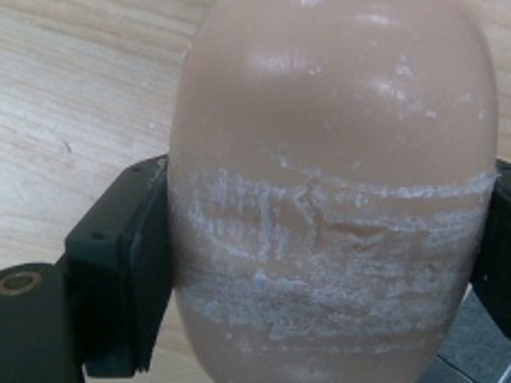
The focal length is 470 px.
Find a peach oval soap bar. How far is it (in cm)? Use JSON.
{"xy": [333, 136], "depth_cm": 6.8}
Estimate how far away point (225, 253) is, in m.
0.08
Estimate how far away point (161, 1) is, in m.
0.11
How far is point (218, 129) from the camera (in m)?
0.07
